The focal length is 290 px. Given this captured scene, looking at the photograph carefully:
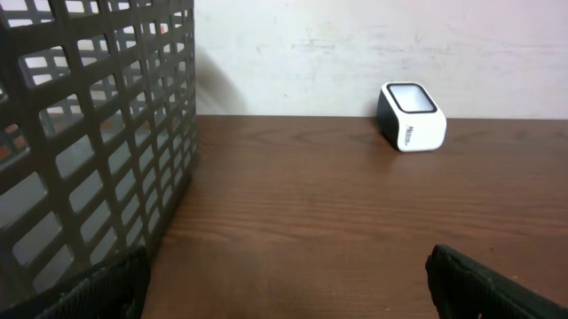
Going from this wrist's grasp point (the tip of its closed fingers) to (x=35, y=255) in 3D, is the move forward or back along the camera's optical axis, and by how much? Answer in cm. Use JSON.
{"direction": "forward", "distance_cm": 4.0}

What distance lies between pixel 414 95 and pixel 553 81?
34.4cm

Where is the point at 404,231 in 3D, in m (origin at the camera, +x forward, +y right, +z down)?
(0.342, 0.140, 0.085)

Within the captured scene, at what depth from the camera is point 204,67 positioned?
0.557 meters

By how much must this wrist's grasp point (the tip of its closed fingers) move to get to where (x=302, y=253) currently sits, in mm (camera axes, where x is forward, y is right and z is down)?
(215, 18, 67)

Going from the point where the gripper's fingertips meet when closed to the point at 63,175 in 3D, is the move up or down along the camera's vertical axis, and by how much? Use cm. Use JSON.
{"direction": "up", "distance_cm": 2.6}

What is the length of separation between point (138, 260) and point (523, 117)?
808mm

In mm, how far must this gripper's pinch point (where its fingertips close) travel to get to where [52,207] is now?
117

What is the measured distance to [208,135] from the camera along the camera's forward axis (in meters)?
0.541

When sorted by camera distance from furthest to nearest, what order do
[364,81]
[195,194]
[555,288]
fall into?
[364,81]
[195,194]
[555,288]

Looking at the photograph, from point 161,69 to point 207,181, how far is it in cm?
20.0

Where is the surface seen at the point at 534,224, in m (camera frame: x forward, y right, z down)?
(0.357, 0.310, 0.081)

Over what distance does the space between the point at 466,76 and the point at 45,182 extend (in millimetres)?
685

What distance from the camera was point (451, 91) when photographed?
602mm

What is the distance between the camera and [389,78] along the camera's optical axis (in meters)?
0.582

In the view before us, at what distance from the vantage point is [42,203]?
12.7 centimetres

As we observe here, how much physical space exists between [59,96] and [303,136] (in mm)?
438

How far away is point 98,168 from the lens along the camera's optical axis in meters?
0.168

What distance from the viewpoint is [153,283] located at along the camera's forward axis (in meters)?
0.275

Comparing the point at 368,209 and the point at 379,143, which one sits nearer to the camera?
the point at 368,209

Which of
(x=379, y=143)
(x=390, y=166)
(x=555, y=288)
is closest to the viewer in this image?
(x=555, y=288)

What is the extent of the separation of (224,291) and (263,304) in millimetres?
40

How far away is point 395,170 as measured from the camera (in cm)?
45.2

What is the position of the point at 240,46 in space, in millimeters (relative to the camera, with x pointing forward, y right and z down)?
(539, -88, -214)

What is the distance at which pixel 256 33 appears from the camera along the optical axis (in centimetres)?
52.8

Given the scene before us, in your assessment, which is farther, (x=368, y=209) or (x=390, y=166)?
(x=390, y=166)

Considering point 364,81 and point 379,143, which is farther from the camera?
point 364,81
